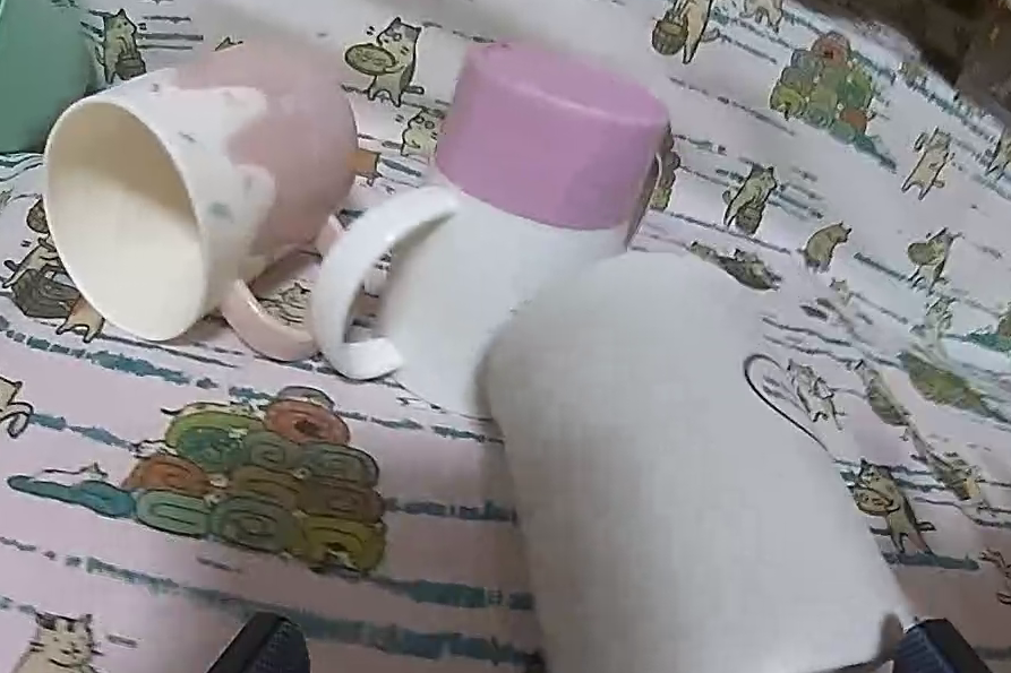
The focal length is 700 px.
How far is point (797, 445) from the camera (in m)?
0.14
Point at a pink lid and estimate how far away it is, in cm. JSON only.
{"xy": [546, 136], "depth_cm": 17.2}
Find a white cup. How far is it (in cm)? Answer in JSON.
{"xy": [716, 595], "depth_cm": 11.4}
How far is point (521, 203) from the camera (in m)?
0.18
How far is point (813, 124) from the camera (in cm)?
38.0
